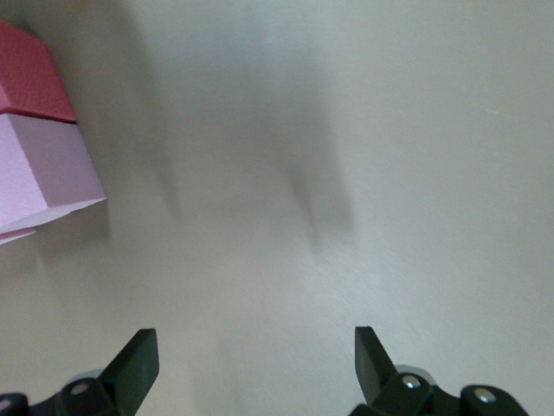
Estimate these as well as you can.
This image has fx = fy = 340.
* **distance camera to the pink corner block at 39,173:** 19.8cm.
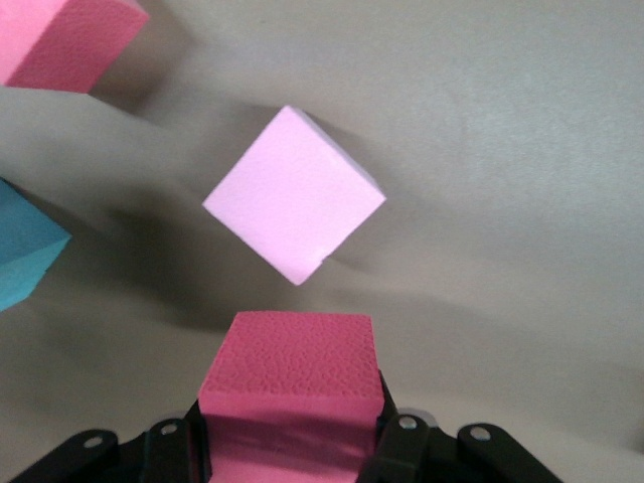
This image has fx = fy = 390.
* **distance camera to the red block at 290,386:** 12.5cm.
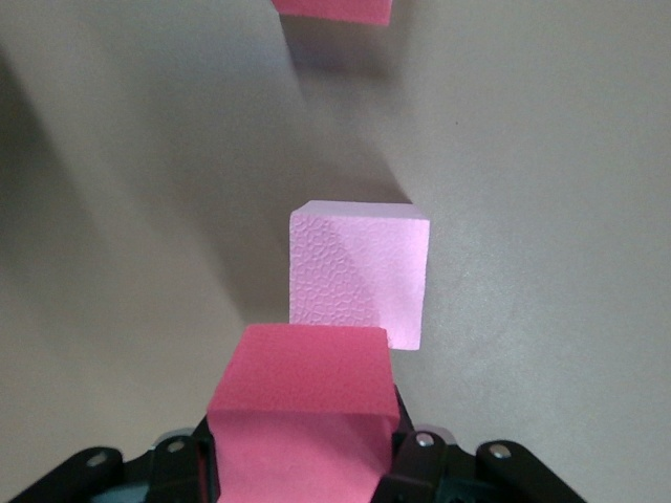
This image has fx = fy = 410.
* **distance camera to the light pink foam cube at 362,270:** 17.7cm.
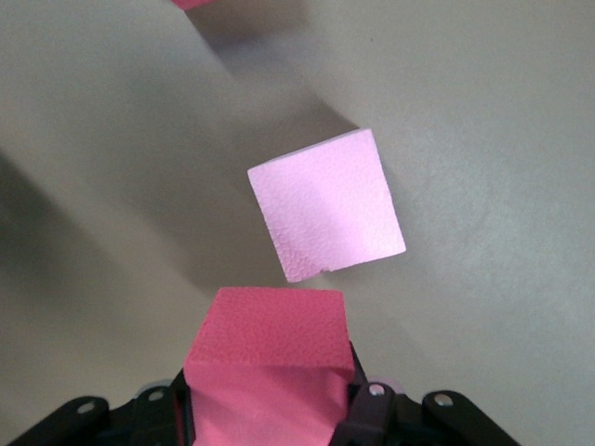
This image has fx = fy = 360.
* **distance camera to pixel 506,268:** 22.6cm.
